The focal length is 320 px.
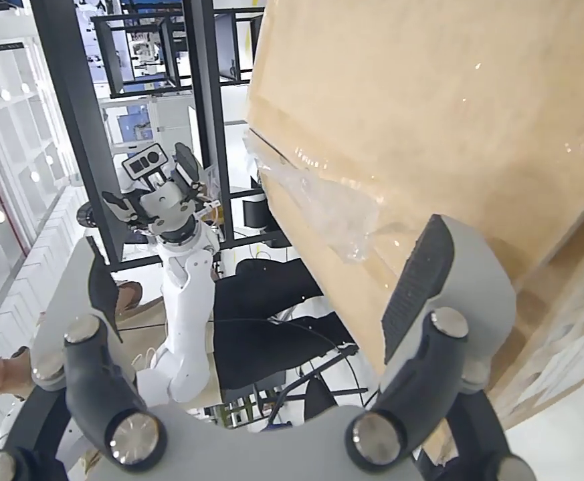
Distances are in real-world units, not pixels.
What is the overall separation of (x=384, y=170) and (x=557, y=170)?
7.6 centimetres

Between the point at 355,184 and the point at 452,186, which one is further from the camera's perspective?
the point at 355,184

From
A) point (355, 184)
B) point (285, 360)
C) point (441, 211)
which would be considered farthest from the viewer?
point (285, 360)

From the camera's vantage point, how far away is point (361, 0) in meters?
0.165

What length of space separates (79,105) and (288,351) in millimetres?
885

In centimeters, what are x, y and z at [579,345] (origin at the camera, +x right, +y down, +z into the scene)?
(14.1, 5.2, 16.6)

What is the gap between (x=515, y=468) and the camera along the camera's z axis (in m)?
0.069

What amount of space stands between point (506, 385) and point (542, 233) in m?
0.082

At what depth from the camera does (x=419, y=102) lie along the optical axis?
0.142m

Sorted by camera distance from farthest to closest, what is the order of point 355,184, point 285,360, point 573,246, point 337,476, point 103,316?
point 285,360, point 355,184, point 573,246, point 103,316, point 337,476

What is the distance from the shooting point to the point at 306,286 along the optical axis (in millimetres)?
1188

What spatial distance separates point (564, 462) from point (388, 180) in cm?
34.2

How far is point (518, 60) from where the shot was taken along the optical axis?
0.342 ft

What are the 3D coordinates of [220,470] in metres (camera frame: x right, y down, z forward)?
(-0.012, 0.039, 0.058)

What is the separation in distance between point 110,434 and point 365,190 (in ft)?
0.488

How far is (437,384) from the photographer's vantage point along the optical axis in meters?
0.070

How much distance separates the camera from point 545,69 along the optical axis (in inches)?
3.83

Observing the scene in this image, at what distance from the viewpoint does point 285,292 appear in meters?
1.141

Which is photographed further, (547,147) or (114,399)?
(547,147)

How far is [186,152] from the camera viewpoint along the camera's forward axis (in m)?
0.396

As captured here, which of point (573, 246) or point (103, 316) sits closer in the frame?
point (103, 316)

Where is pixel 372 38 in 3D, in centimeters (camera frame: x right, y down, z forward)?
(4.3, -10.7, 16.3)

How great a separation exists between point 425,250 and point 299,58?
198 mm
